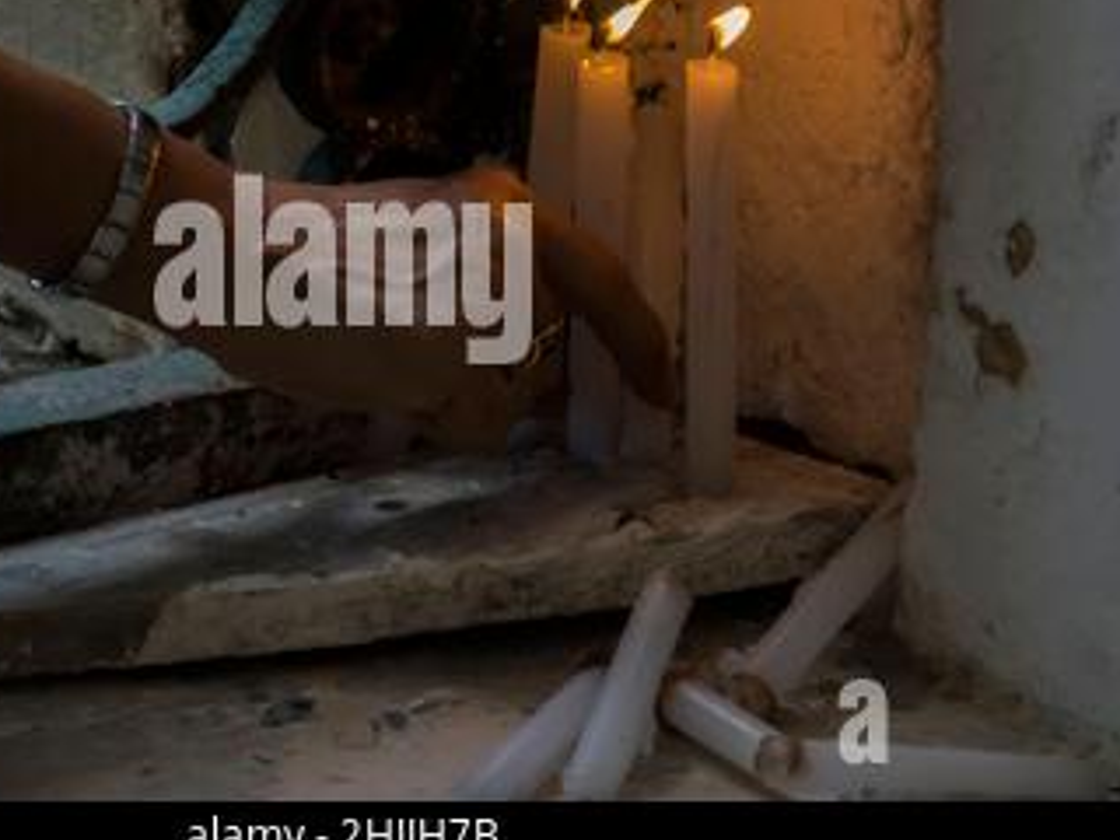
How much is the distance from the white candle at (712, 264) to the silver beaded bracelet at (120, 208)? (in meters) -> I get 0.23 m.
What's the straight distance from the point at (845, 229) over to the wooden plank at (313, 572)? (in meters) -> That's roughly 0.22 m.
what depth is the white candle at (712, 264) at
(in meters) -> About 1.30 m from the camera.
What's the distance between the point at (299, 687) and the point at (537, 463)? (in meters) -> My estimate is 0.14 m.
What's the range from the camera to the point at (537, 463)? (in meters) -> About 1.36 m.
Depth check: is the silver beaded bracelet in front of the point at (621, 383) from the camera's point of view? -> Yes.
